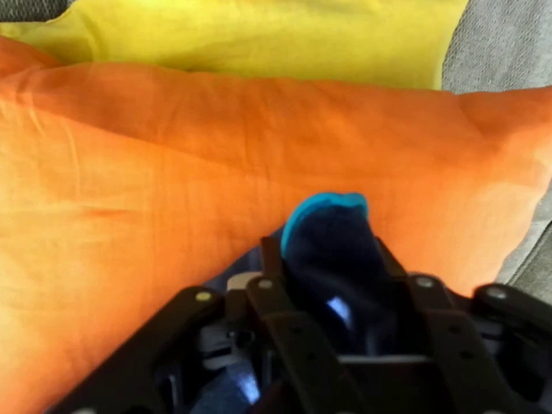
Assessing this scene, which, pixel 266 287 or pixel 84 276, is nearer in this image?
pixel 266 287

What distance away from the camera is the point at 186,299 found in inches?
4.55

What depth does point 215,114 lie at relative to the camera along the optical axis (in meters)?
0.20

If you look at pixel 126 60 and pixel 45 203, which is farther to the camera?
pixel 126 60

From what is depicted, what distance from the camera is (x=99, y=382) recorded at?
0.08m

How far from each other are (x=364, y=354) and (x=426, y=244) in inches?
4.27

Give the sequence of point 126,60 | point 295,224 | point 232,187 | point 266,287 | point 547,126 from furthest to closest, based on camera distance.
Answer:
point 126,60, point 547,126, point 232,187, point 295,224, point 266,287

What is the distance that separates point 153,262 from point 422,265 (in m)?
0.13

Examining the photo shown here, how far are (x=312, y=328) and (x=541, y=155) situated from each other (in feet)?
0.59

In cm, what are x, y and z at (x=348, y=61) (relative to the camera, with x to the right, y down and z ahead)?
(4.3, -8.8, 26.0)

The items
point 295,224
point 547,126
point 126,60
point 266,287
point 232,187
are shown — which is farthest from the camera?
point 126,60

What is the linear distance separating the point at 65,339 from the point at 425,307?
7.16 inches

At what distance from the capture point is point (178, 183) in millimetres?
191

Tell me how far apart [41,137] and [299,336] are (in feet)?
0.53

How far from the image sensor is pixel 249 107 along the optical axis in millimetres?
200

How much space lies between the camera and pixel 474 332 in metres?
0.10

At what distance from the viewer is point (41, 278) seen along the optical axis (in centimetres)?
20.1

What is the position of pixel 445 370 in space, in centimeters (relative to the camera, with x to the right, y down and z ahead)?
(3.3, 3.3, 8.6)

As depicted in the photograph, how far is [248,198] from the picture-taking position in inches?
7.64

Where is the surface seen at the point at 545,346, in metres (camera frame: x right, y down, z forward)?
(0.065, 0.034, 0.107)

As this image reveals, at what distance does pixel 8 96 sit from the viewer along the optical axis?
19.3 centimetres
